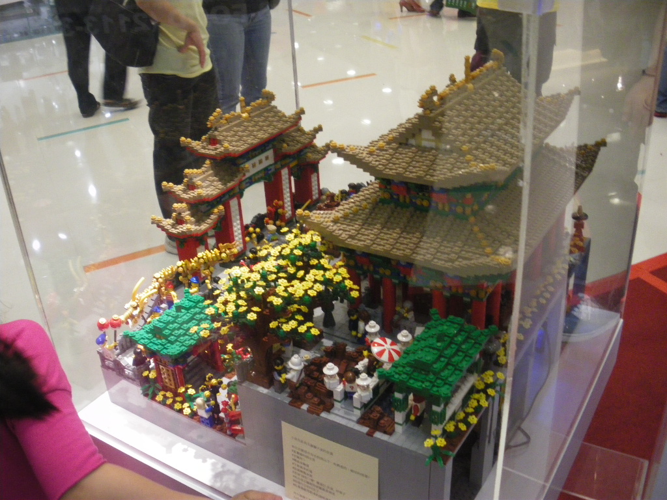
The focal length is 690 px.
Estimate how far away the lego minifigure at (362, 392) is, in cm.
71.5
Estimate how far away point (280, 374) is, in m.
0.737
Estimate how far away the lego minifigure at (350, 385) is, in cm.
73.2
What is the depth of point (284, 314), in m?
0.702
